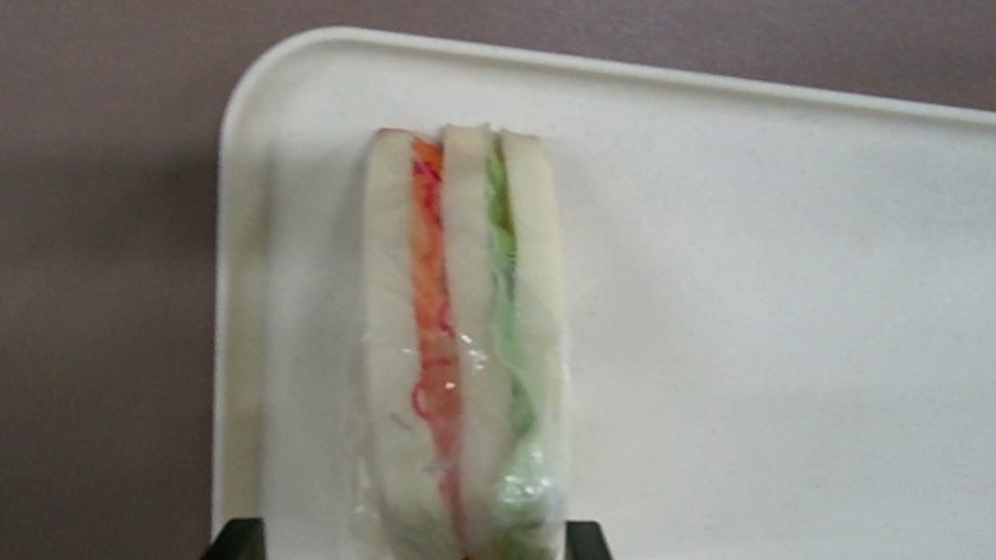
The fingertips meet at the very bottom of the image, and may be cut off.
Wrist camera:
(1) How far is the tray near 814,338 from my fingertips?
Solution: 148 millimetres away.
